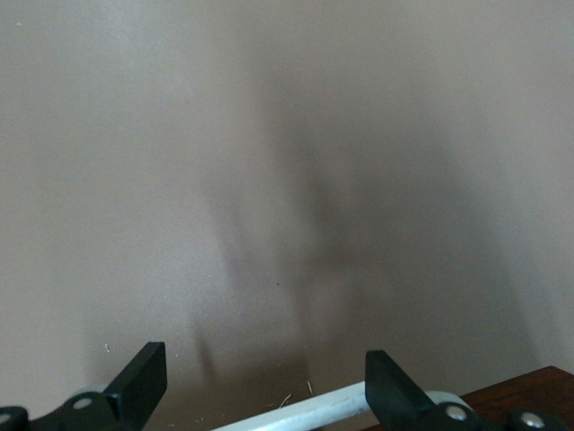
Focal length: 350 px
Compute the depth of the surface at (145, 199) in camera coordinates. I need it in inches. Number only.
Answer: 11
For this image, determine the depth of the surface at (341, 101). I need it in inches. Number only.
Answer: 12
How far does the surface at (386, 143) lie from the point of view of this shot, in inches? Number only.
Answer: 12
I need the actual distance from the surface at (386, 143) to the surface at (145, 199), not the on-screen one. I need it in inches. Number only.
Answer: 8
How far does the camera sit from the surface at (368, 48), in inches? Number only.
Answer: 12
